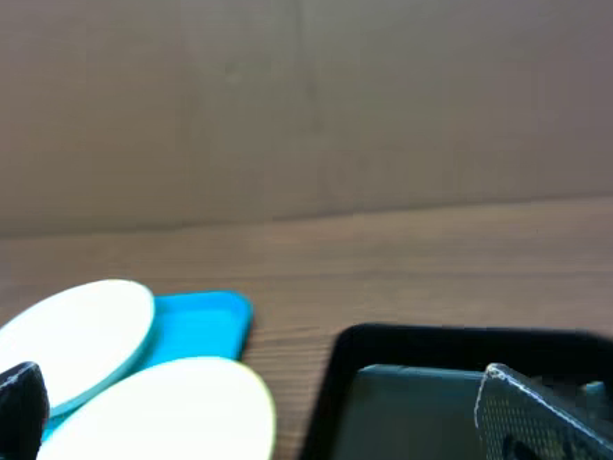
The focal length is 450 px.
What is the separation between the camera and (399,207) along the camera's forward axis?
63.3 cm

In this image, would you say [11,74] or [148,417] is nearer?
[148,417]

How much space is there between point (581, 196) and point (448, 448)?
40.7 centimetres

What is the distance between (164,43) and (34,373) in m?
0.594

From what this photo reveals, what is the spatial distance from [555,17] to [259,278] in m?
0.421

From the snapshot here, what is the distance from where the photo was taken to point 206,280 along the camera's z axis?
1.809 feet

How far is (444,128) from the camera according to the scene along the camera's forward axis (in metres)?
0.569

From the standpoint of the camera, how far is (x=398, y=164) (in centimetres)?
60.4

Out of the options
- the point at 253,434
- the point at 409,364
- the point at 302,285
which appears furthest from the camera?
the point at 302,285

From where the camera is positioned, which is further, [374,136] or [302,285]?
[374,136]

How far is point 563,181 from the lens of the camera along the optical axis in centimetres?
56.8

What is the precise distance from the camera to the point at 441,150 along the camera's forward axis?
0.582 metres

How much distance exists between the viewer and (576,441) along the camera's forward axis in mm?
71

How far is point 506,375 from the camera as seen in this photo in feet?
0.295

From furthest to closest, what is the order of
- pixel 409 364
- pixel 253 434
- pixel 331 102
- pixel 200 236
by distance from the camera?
1. pixel 200 236
2. pixel 331 102
3. pixel 409 364
4. pixel 253 434

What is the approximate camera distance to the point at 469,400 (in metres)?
0.321

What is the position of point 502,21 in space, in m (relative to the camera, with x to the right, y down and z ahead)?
(0.209, -0.224, 0.500)

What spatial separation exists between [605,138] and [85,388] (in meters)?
0.597

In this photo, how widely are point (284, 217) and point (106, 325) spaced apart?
308 millimetres

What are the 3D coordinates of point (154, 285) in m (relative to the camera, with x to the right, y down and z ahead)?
(-0.195, 0.072, 0.565)

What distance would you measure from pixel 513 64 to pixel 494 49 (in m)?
0.028

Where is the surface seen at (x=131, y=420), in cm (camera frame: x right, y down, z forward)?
(-13.5, 14.7, 33.6)

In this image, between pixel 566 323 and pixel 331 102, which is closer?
pixel 566 323
